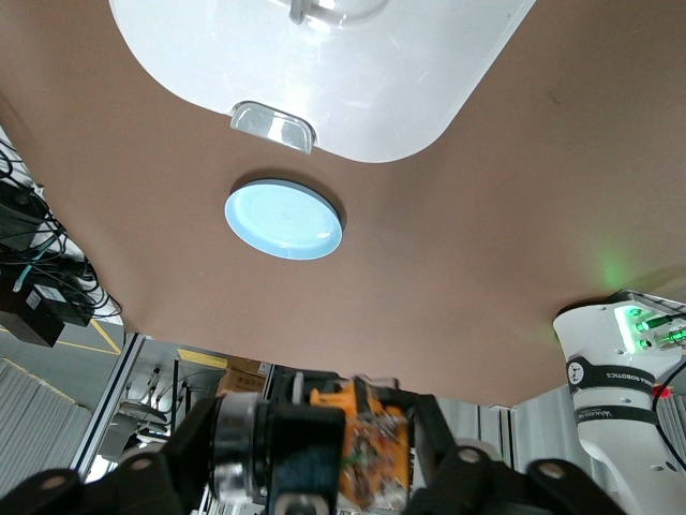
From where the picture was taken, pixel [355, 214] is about 620 millimeters away.
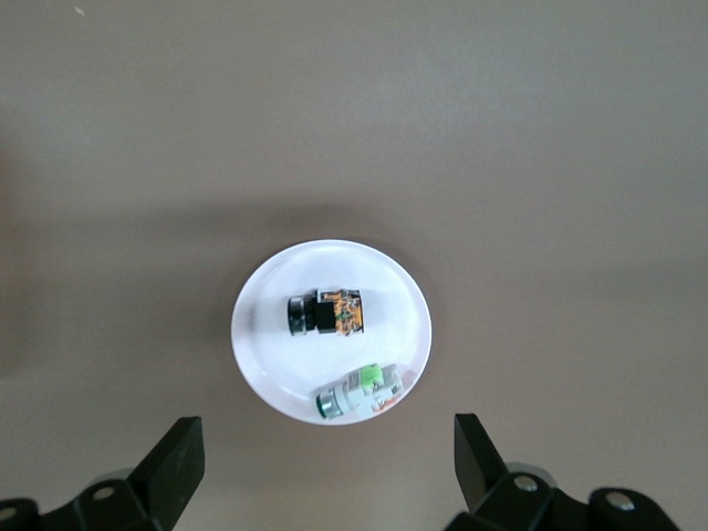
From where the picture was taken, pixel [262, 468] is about 451 millimeters away.
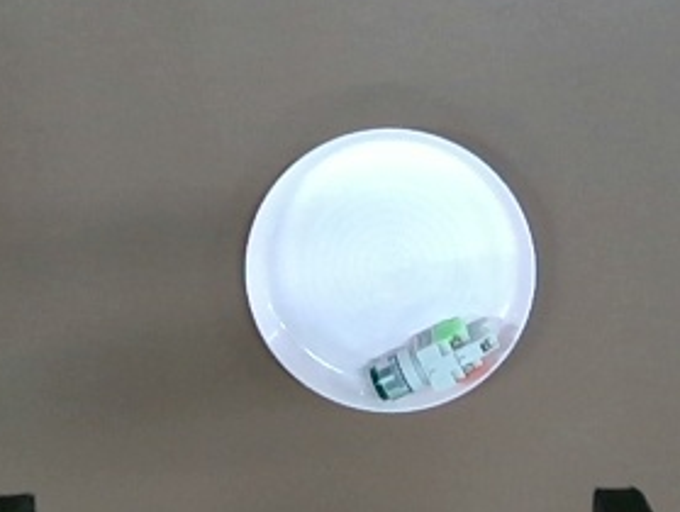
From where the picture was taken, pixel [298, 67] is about 594 millimeters away.
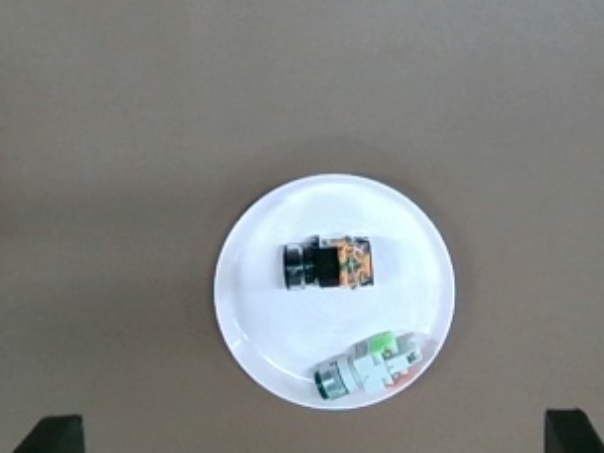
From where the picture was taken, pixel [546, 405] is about 630 millimeters away.
